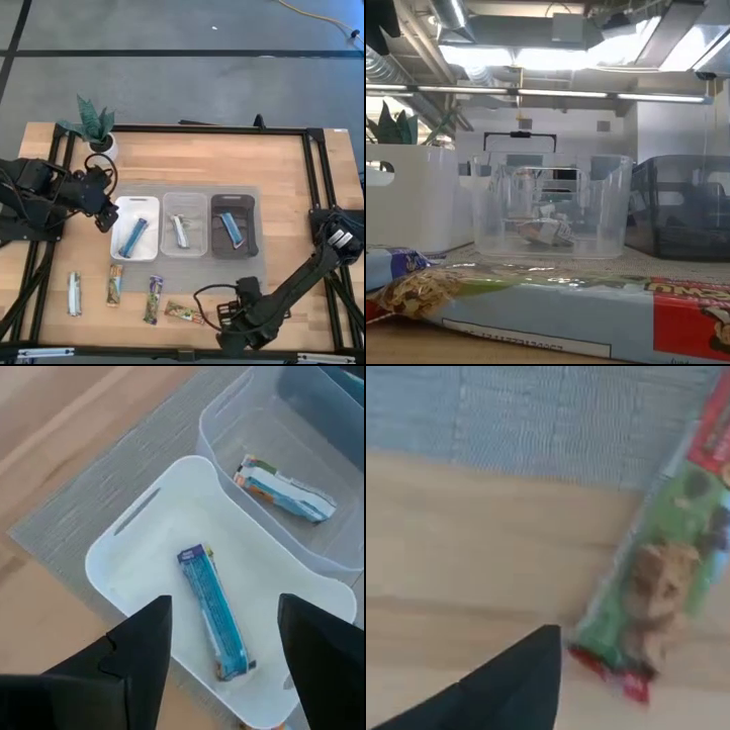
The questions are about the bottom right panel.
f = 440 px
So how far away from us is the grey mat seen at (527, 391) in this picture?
roughly 0.136 metres
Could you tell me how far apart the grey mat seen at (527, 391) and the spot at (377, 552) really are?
roughly 0.067 metres
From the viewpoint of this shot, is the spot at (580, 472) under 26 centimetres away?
yes
